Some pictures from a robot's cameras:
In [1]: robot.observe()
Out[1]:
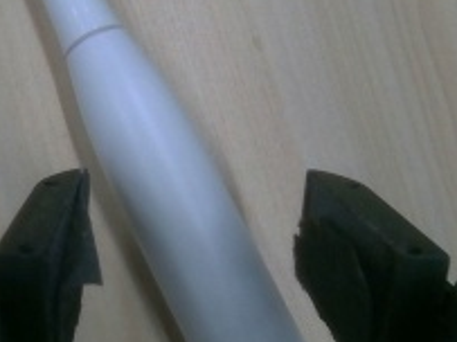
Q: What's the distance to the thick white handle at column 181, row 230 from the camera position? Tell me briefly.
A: Roughly 11.5cm from the viewpoint.
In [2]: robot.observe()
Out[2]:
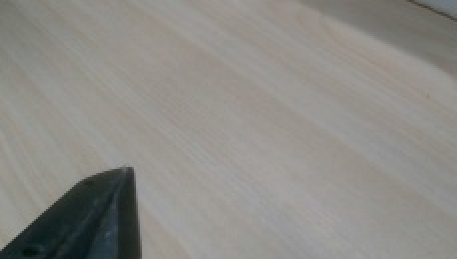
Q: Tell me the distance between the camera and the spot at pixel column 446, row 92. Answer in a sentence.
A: The depth is 19.2cm.
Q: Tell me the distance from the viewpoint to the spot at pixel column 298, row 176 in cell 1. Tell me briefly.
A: 14.3cm.
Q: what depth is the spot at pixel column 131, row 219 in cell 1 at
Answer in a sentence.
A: It's 11.4cm away.
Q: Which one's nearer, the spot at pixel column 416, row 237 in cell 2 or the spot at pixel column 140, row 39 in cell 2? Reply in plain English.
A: Looks like the spot at pixel column 416, row 237 in cell 2.
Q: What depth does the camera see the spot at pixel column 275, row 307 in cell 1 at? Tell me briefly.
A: Looks like 10.0cm.
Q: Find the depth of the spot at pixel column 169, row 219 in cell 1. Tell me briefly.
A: 11.5cm, roughly.
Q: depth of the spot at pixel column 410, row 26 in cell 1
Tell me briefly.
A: 15.6cm from the camera.
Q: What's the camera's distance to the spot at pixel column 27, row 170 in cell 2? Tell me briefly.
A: Maybe 21.8cm.
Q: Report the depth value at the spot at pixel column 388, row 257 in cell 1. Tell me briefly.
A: Roughly 7.5cm.
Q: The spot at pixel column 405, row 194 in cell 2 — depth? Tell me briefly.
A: 16.4cm, roughly.
